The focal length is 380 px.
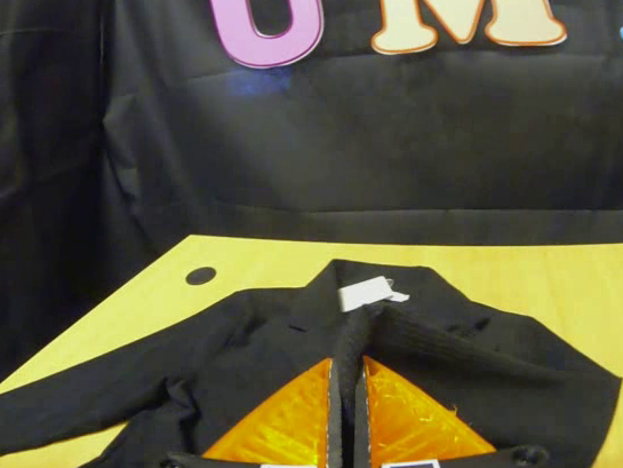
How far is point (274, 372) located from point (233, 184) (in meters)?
0.635

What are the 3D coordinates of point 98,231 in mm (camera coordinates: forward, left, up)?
(913, 583, 7)

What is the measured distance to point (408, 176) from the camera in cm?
73.3

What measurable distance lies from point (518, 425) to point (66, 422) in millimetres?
426

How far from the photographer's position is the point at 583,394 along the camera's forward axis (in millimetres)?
227

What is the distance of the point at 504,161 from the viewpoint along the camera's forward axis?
644mm

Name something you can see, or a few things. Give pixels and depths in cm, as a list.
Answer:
- garment [254,367]: 36.2 cm

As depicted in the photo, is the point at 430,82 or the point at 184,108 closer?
the point at 430,82

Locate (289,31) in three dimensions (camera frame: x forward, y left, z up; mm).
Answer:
(672, 52, 470)

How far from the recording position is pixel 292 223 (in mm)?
890

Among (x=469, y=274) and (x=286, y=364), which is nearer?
(x=286, y=364)

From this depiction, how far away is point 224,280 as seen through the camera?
555mm

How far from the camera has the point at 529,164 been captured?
24.62 inches

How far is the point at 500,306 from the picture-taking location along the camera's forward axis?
1.283 ft

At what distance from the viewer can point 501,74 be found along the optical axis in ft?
1.857

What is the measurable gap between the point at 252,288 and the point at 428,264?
0.804ft

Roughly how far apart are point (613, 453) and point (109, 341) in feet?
1.865

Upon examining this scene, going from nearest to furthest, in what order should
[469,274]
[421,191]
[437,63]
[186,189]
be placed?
[469,274] < [437,63] < [421,191] < [186,189]
